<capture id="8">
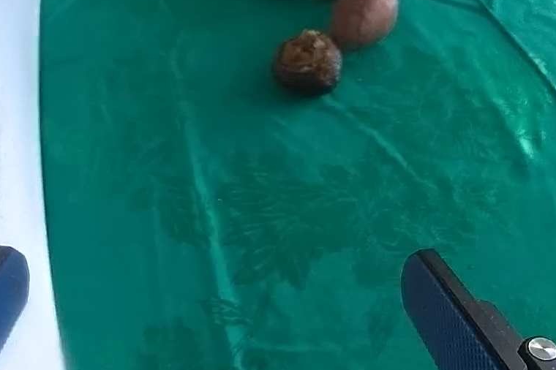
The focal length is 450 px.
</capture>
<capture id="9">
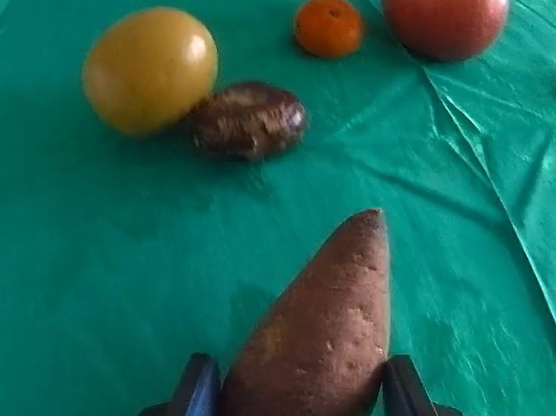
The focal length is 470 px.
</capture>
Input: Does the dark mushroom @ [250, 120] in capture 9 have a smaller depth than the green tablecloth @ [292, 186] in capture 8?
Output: yes
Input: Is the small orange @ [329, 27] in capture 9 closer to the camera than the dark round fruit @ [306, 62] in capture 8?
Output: yes
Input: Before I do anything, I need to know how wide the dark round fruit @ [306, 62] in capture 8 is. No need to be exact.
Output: about 4 cm
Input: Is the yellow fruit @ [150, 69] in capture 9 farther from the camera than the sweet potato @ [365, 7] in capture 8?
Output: no
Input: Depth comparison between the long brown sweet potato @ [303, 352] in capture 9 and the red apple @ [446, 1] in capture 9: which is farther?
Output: the red apple
